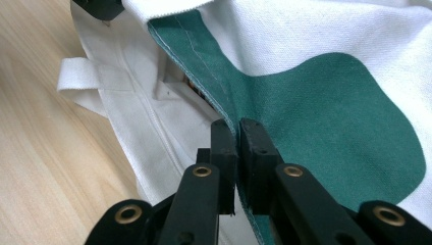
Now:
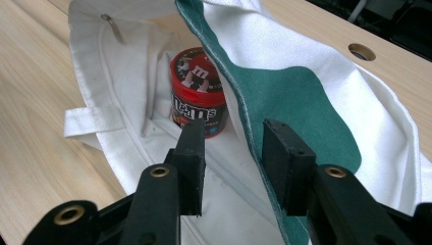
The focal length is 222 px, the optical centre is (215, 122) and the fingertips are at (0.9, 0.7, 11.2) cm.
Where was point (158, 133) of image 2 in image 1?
[173, 97]
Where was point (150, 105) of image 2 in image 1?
[163, 67]
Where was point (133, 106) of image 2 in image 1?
[144, 68]
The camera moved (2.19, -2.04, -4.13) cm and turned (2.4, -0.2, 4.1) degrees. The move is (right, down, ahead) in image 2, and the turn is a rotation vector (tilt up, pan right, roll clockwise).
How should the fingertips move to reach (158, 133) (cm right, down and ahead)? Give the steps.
Same point in image 1: (173, 97)
Lens distortion: small
With the camera's turn undone = (173, 97) rotated by (-2.4, 0.2, -4.1) degrees = (173, 109)
Shift in y = 109 - 133 = -24 px
Pixels from centre = 109 - 122 = -13 px
Depth = (focal length * move down - pixels from centre * move ahead) / shift = (222 * (-2.04) - (-13) * (-4.13)) / (-24) = (-452.88 - 53.69) / (-24) = -506.57 / (-24) = 21.1 cm
Right of the camera = (x - centre x) * depth / focal length = (158 - 215) * 21.1 / 222 = -5.4 cm
Down from the camera = (y - centre y) * depth / focal length = (133 - 122) * 21.1 / 222 = 1.0 cm
Offset = (right, down, depth) - fingertips = (-5.4, 1.0, 21.1) - (0.9, 0.7, 11.2) = (-6.3, 0.3, 9.9) cm
Between the fingers? no
